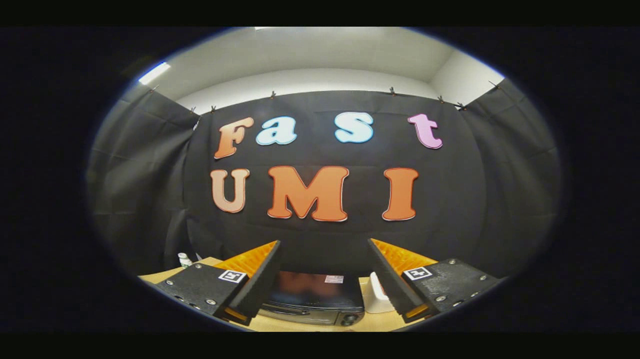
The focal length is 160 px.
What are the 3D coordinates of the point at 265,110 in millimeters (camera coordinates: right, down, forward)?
(-380, -567, 906)

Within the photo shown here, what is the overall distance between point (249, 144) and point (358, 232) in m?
0.831

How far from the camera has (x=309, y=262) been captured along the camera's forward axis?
77.1cm

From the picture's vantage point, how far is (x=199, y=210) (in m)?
0.890

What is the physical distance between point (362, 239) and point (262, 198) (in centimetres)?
57.6

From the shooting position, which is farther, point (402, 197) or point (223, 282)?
point (402, 197)

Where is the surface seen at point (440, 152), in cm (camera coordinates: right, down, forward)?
(69.0, -23.1, 77.6)

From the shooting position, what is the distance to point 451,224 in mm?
725

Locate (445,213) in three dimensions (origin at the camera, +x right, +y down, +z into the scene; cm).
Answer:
(68.6, 17.7, 73.6)

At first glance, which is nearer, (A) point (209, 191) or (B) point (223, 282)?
(B) point (223, 282)

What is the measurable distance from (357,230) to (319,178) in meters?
0.357

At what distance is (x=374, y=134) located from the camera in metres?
0.813

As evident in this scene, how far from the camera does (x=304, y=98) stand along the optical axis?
885 millimetres

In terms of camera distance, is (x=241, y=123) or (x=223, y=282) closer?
(x=223, y=282)

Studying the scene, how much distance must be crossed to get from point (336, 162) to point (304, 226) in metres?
0.404

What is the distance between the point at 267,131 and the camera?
88.2 centimetres

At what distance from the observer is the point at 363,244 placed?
2.469 feet

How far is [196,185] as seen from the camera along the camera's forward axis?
0.903m

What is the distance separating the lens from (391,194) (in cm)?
76.8

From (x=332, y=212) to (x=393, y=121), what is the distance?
2.203ft

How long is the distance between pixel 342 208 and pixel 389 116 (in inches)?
25.78
